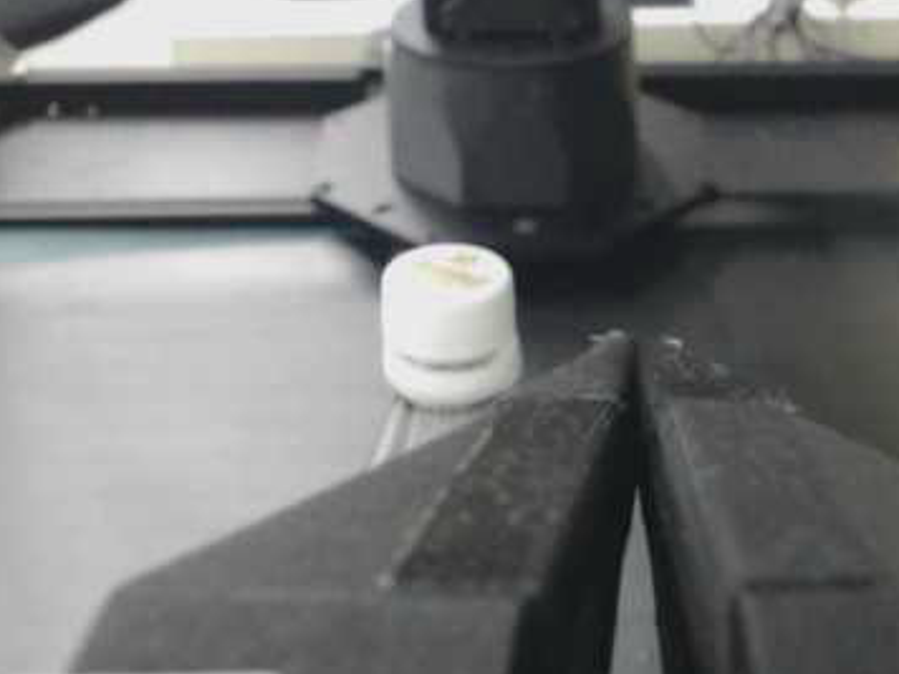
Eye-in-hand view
The physical width of the cap at (450, 311) comes out to 3.2 centimetres.
The range from the camera to the cap at (450, 311) is 37.8 centimetres.
